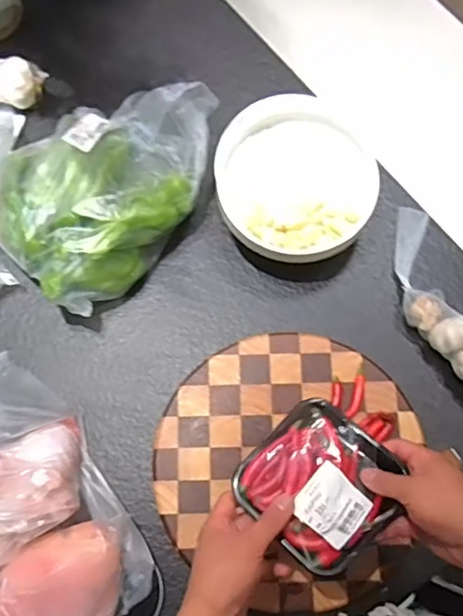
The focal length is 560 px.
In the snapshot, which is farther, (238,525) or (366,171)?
(366,171)

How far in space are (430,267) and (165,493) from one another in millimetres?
451

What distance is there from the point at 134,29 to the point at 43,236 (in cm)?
41.0

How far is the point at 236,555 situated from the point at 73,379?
0.343m

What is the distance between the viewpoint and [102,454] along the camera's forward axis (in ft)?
2.219

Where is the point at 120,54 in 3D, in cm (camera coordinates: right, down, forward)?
(-16.8, -38.1, 88.1)

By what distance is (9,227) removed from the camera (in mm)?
705

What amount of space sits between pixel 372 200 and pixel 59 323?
1.417ft

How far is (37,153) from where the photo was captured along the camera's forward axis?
74.0cm

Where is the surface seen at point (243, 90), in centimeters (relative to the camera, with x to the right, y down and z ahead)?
(1.7, -31.1, 83.6)

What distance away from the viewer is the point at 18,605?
1.799ft

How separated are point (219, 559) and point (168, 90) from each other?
0.536 metres

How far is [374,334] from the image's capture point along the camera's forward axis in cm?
72.9

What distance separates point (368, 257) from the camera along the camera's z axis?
0.763m

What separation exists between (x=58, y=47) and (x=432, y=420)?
0.765m

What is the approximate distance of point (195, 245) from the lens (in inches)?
30.23

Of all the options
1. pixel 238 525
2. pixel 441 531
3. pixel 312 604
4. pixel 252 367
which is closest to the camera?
pixel 441 531

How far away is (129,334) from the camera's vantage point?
0.728 m

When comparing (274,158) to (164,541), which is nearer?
(164,541)

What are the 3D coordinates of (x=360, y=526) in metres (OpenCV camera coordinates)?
(0.117, 0.199, 0.492)

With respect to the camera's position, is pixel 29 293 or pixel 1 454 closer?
pixel 1 454

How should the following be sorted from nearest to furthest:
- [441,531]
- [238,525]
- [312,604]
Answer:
[441,531] → [238,525] → [312,604]

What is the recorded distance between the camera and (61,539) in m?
0.590
